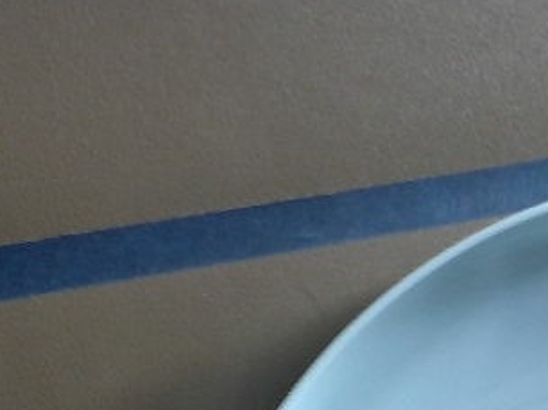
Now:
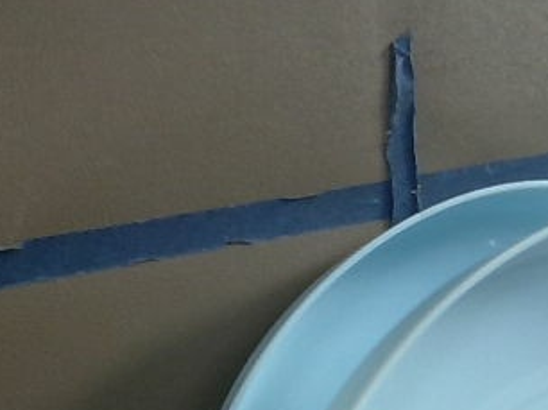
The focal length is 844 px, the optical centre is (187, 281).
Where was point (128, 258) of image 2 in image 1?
out of view
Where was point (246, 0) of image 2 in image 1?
out of view
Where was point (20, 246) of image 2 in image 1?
out of view
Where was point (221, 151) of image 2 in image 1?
out of view
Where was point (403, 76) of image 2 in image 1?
out of view
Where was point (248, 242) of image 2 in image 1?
out of view
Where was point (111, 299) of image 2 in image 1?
out of view
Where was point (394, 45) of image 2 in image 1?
out of view
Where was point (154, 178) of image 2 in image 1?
out of view
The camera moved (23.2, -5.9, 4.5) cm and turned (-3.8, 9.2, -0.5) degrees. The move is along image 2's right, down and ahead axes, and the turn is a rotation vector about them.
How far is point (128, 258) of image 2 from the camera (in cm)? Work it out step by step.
In image 1: out of view, so can't triangulate
Estimated depth ~ 19.4 cm
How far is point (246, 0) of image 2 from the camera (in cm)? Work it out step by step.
In image 1: out of view, so can't triangulate
Estimated depth ~ 19.5 cm
